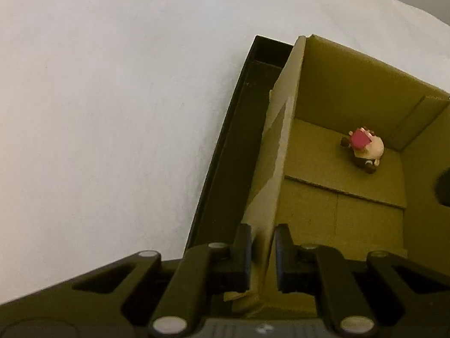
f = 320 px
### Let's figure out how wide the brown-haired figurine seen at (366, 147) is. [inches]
1.1 inches

